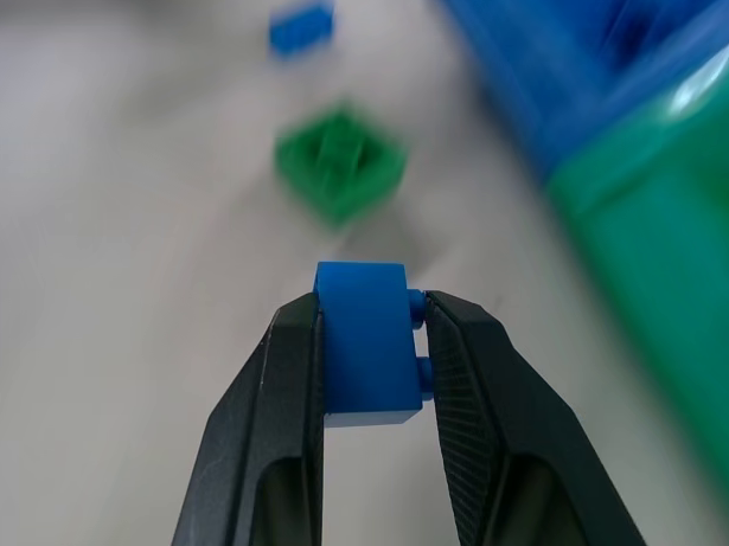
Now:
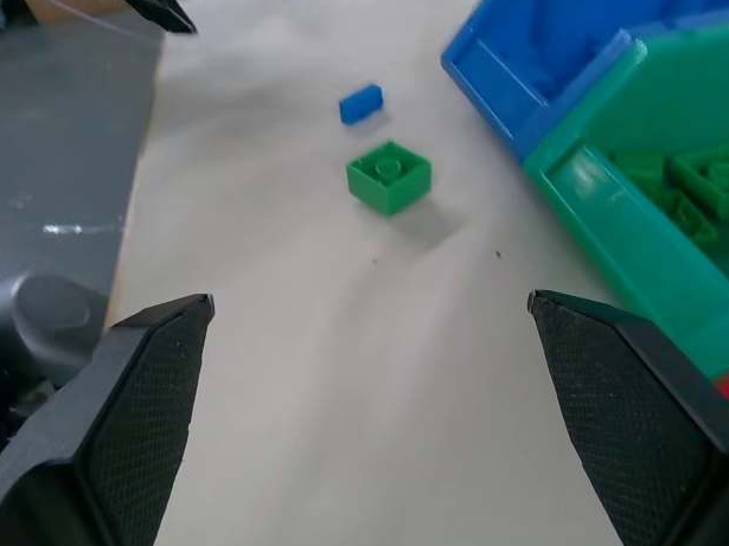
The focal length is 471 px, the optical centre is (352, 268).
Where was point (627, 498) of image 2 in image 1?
on the gripper
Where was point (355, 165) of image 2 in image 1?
[289, 143]
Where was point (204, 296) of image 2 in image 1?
on the gripper
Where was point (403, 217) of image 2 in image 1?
[357, 226]
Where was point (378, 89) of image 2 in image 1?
[331, 11]
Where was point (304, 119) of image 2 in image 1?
[218, 39]
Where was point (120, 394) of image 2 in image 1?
on the gripper
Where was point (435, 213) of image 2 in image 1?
[404, 225]
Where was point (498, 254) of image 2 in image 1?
[491, 304]
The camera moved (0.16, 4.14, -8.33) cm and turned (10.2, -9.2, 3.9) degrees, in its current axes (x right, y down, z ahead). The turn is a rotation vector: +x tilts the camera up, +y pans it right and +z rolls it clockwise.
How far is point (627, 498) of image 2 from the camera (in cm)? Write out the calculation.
Same point in image 1: it moves with the camera, so can't triangulate
Depth ~ 6.9 cm
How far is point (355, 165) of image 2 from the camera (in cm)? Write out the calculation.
Same point in image 1: (289, 143)
Lens distortion: small
With the camera's turn undone = (289, 143) rotated by (-10.2, 9.2, -3.9) degrees = (361, 232)
Shift in y = 232 - 165 = 67 px
Pixels from centre = 232 - 268 = -36 px
Depth = (focal length * move down - pixels from centre * move ahead) / shift = (471 * 4.14 - (-36) * (-8.33)) / 67 = (1949.94 - 299.88) / 67 = 1650.06 / 67 = 24.6 cm
